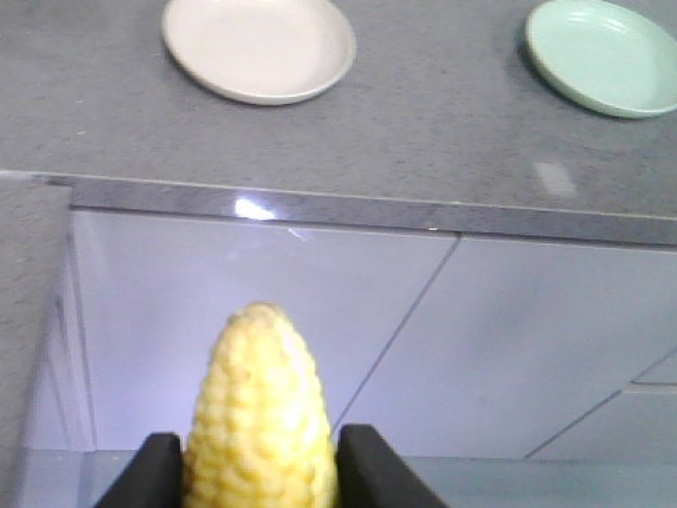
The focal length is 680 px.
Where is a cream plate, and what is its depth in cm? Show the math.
Location: (260, 51)
Edges: (172, 52), (355, 52)
Size in pixels = 355 - 172 = 183 px
Actual size ≈ 19.3 cm
Distance from the camera = focal length · actual size / size in pixels = 680 · 19.3 / 183 = 71.7 cm
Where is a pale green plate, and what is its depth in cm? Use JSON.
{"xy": [596, 49], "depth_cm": 82.9}
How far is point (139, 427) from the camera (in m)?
1.168
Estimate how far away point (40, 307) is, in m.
0.543
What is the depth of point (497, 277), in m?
0.799
